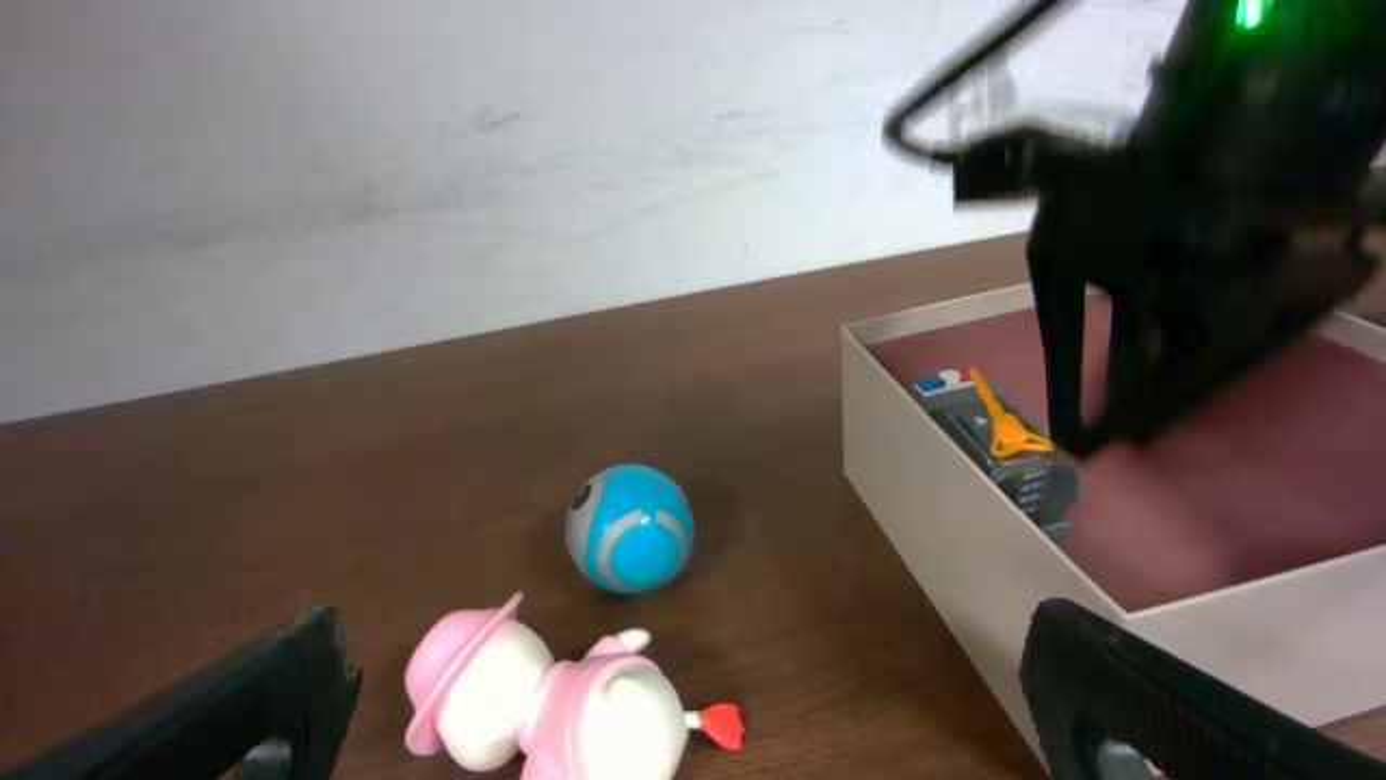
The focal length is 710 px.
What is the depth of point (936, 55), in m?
0.572
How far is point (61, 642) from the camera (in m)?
0.357
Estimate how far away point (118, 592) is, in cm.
38.5
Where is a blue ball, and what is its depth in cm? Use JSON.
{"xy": [629, 512], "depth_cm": 30.4}
